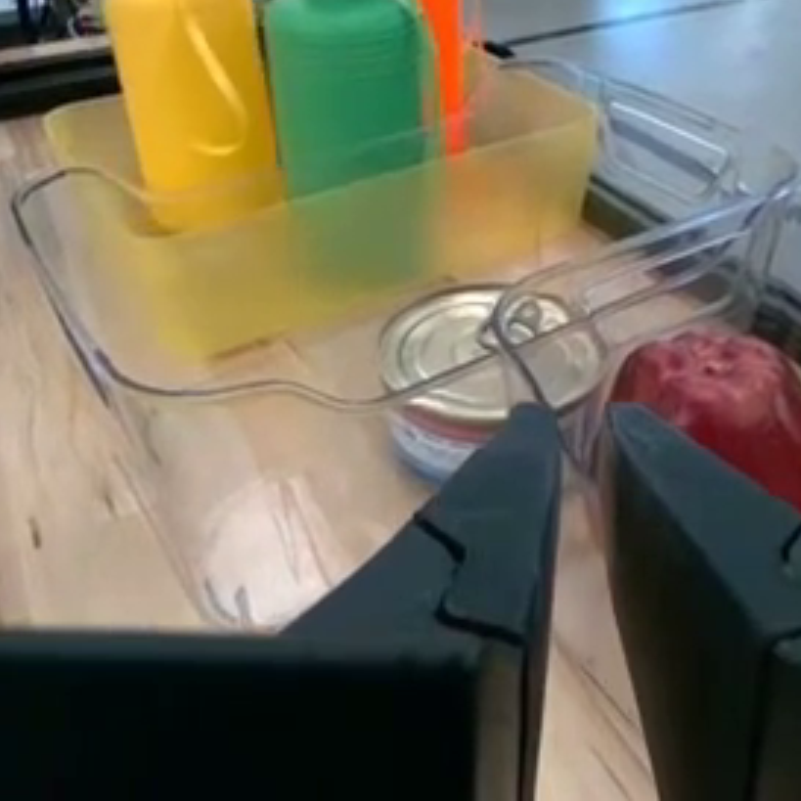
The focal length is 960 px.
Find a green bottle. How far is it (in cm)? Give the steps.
Position in the image: (347, 33)
Edge pixels: (267, 30), (418, 11)
Span in the image = √((418 − 267)² + (30 − 11)²) = 152 px
Real span ≈ 6.8 cm
Depth = focal length × real span / span in the image = 960 × 6.8 / 152 = 42.9 cm
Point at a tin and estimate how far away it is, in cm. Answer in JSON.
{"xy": [438, 335], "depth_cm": 36.6}
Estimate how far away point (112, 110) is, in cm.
53.6
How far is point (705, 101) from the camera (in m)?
3.077
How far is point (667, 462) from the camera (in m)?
0.087
